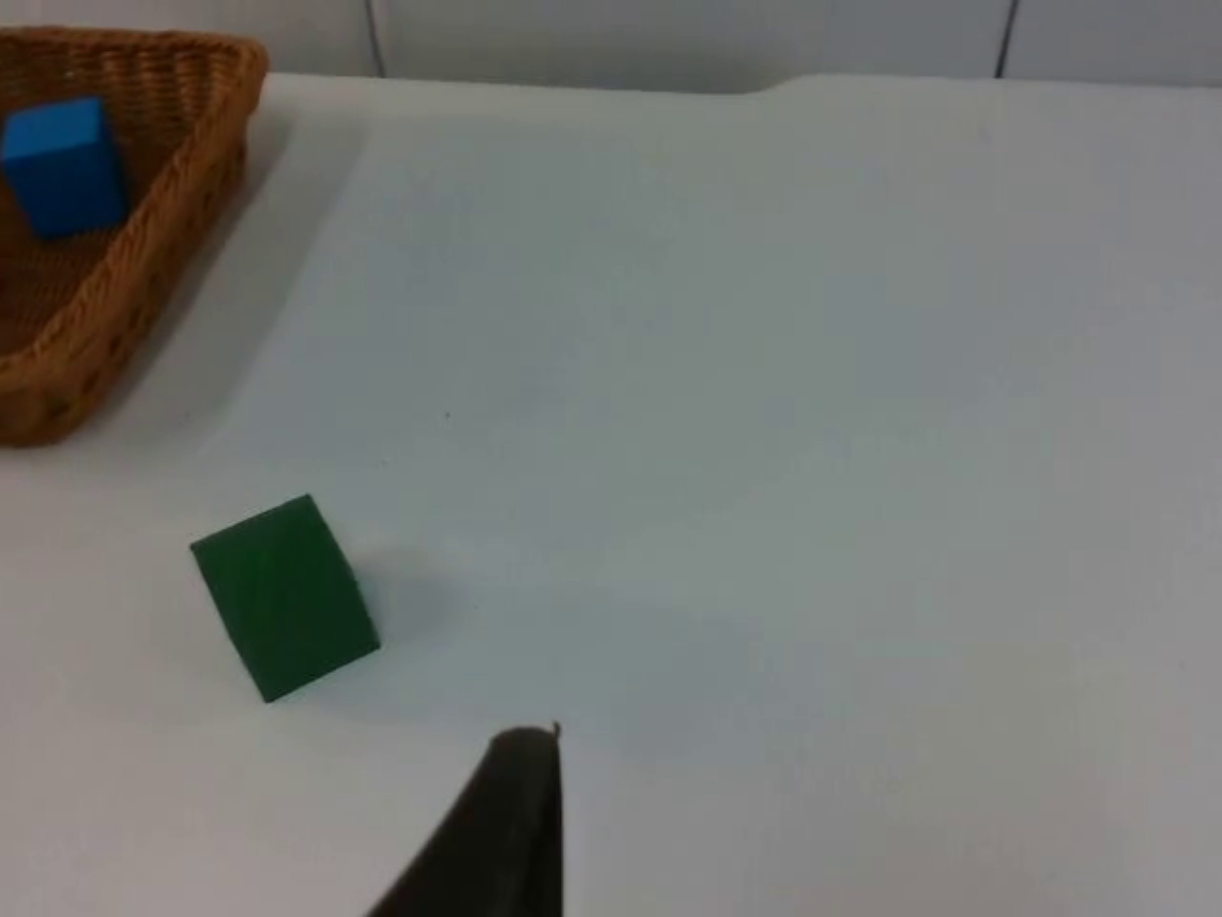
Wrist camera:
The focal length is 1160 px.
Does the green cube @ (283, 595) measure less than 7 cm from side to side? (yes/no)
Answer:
yes
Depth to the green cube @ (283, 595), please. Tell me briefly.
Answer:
43.2 cm, roughly.
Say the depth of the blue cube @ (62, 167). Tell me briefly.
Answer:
I'd say 61.7 cm.
